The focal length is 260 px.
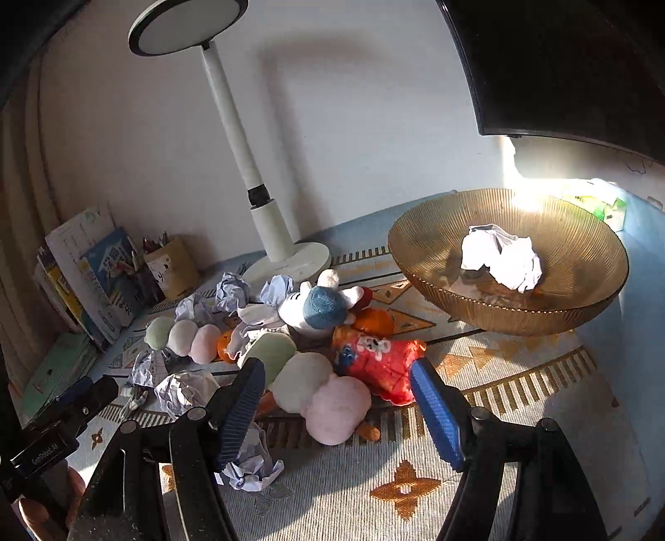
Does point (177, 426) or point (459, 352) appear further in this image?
point (459, 352)

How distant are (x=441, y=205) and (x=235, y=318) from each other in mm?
335

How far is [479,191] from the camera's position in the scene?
0.311 m

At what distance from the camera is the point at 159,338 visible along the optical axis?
0.891ft

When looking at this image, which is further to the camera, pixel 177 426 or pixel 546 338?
pixel 546 338

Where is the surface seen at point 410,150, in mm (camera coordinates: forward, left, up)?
(385, -133, 252)

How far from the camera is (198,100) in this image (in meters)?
0.328

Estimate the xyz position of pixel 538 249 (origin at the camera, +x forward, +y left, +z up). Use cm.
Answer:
(26.0, -27.4, 6.0)

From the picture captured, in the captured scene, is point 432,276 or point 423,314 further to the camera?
point 432,276

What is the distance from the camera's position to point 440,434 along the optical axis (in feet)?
0.238

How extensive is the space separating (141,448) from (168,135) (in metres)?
0.558

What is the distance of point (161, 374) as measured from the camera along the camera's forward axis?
0.258 meters

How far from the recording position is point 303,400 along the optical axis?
17.5cm

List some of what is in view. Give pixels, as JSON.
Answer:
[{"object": "amber bowl", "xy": [582, 308]}]

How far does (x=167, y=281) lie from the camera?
0.445 m

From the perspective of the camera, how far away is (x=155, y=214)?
0.462 meters

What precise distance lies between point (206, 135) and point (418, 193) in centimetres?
41.8

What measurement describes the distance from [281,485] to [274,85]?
534mm
